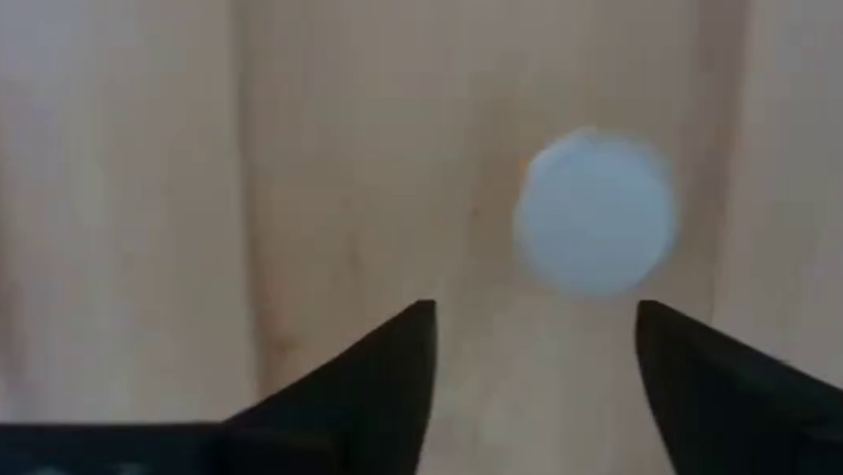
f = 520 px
> Homework: given the wrist camera view, must the robot's hand move up or down to point directly at the white cap at column 595, row 233?
up
> Guess how far the white cap at column 595, row 233 is from the lens.
4 in
